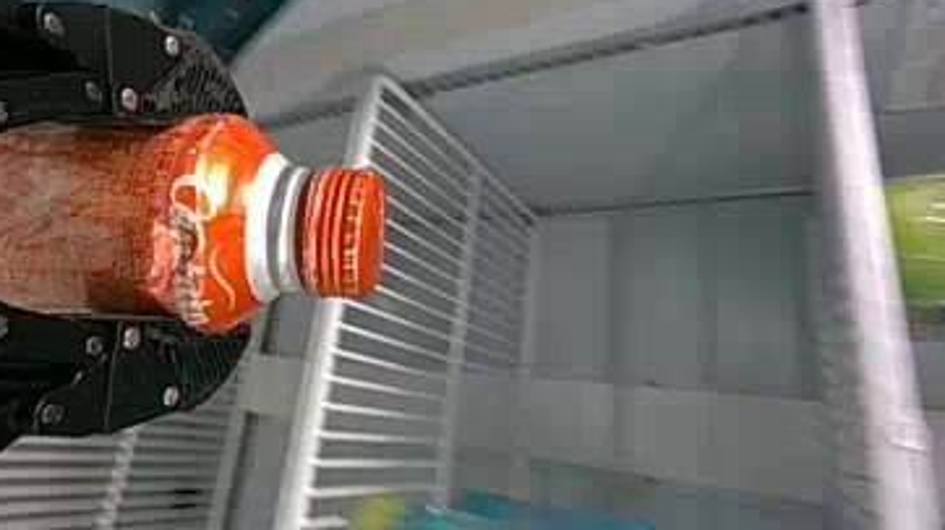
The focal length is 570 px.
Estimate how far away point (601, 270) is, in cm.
64.1
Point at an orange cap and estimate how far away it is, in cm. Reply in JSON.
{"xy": [343, 202], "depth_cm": 15.4}
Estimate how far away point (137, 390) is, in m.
0.138
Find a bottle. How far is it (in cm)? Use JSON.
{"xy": [116, 220], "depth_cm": 14.1}
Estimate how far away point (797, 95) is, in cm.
40.0
